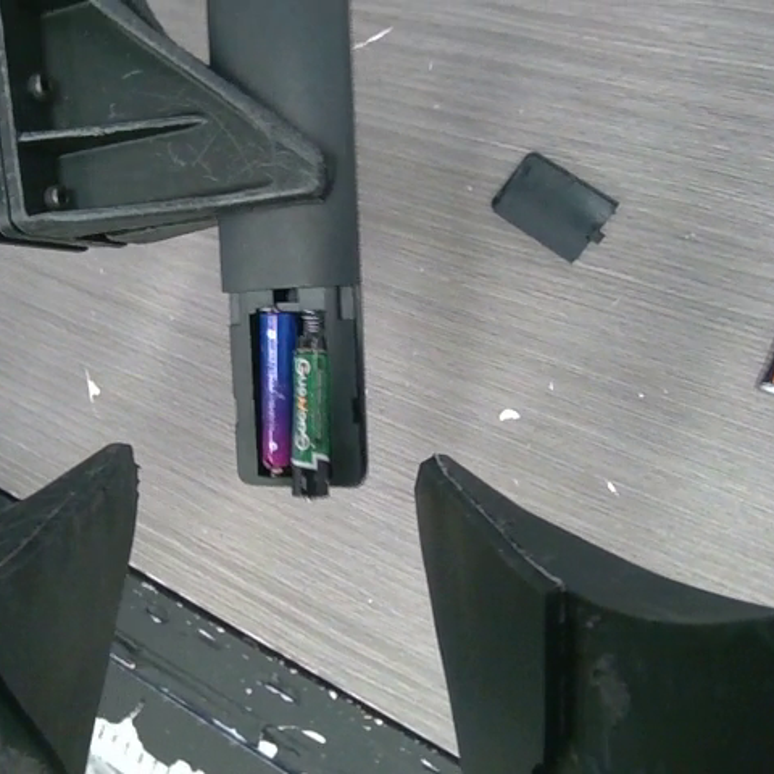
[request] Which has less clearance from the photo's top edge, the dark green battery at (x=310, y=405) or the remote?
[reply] The remote
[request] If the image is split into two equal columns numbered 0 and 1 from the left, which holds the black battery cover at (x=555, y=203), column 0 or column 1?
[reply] Column 1
